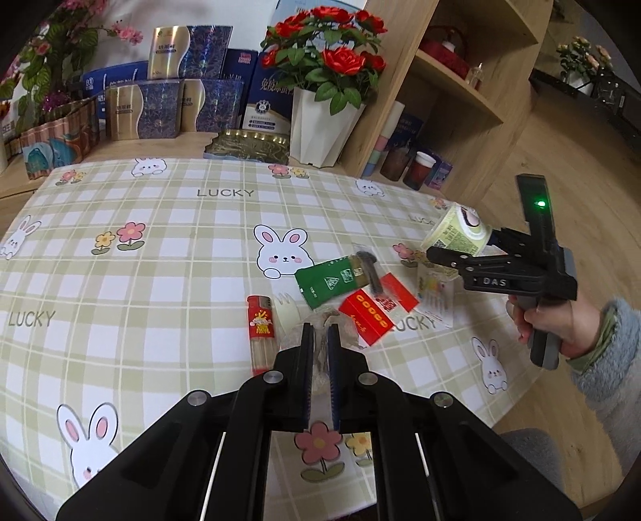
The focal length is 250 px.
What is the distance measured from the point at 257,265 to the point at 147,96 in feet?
1.902

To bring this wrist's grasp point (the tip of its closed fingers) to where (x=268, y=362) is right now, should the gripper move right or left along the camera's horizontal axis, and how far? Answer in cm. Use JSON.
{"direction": "left", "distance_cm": 4.4}

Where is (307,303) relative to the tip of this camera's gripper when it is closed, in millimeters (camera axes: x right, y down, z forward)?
(-12, 5, 133)

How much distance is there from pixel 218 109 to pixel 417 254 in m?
0.628

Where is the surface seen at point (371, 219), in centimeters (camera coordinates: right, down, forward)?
(9.6, -8.4, 43.5)

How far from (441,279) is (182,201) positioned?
420 millimetres

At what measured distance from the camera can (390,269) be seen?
0.352m

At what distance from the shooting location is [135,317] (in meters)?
0.186

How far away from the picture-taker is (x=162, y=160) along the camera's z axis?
0.374m

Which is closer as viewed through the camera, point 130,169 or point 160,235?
point 160,235

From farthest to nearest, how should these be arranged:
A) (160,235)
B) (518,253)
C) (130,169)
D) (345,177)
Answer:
(345,177) → (130,169) → (160,235) → (518,253)

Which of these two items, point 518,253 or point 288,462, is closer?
point 288,462

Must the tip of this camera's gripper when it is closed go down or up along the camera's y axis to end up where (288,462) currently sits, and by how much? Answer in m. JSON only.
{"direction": "down", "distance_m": 0.121}

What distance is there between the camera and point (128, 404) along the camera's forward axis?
0.436 feet

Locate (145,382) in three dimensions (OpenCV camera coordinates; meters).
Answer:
(-0.146, 0.097, 0.153)

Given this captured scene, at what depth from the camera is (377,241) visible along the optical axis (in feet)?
1.281

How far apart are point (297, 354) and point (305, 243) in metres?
0.256

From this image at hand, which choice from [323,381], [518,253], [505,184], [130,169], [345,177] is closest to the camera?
[323,381]

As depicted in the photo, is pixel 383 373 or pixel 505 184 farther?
pixel 505 184

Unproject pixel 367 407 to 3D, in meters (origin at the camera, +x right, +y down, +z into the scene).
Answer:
(0.014, 0.042, 0.064)

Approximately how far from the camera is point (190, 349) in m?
0.189

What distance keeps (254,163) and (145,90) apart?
40.2cm

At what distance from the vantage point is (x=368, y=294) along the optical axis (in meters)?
0.269

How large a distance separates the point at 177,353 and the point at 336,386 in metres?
0.176

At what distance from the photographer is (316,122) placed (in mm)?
483

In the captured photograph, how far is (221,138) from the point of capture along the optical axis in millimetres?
559

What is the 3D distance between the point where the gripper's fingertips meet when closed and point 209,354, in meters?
0.123
